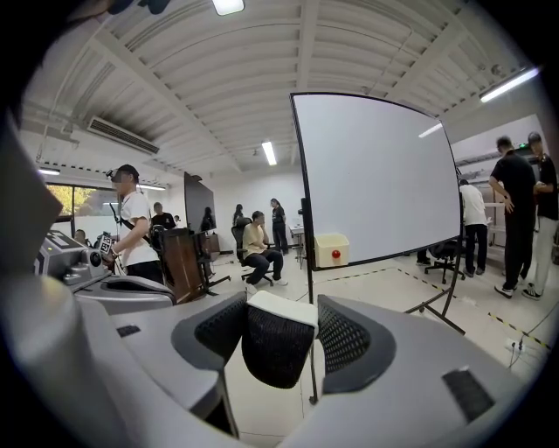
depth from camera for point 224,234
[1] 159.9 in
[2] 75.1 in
1
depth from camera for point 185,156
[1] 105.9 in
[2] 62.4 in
1
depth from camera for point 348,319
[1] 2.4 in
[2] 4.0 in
1
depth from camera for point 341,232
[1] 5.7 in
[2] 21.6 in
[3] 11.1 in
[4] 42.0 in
2
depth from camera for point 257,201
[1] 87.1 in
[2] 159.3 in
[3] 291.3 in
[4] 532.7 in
2
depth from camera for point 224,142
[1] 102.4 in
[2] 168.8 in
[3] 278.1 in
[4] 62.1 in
1
